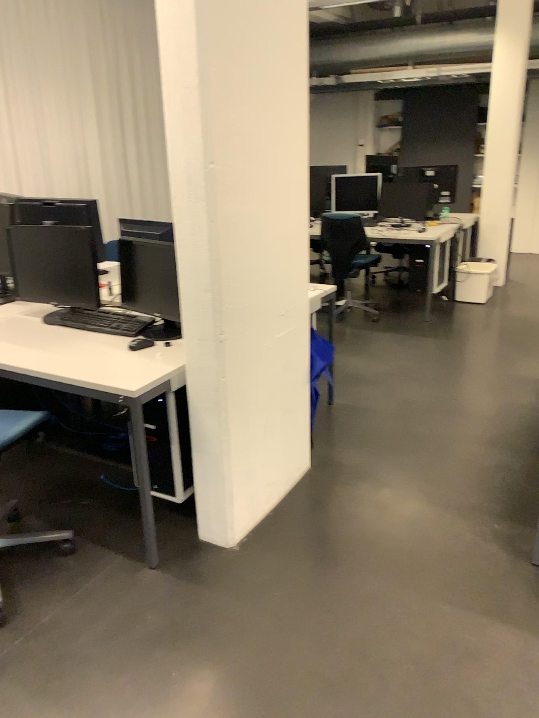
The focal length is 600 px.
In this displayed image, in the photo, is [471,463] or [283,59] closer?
[283,59]

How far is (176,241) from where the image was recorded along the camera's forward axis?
6.53 ft

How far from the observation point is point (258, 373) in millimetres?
2316

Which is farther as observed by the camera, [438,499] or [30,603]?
[438,499]

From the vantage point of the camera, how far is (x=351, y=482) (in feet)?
9.11

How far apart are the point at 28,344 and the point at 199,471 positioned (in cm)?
92

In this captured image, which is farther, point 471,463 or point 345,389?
point 345,389

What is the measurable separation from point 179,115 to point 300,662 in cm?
171

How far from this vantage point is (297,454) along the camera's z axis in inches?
107

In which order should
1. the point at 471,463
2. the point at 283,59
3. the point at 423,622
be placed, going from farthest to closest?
the point at 471,463
the point at 283,59
the point at 423,622

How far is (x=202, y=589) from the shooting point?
6.95ft

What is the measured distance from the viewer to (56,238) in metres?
2.74

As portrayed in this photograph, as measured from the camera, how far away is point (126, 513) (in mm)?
2576

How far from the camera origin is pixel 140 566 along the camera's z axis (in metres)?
2.23

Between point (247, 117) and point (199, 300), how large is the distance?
2.08 feet

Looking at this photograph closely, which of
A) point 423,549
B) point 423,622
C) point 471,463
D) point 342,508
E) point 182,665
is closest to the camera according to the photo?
point 182,665

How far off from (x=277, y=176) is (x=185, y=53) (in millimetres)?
580

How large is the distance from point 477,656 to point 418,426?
158 cm

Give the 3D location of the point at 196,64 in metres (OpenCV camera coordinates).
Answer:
(-0.22, -0.87, 1.80)

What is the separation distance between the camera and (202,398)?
7.15 feet

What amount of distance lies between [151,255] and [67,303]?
588 mm

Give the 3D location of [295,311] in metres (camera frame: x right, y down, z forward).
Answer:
(0.11, -0.17, 2.50)

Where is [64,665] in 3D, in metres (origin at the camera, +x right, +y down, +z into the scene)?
(-0.62, 0.96, 1.82)
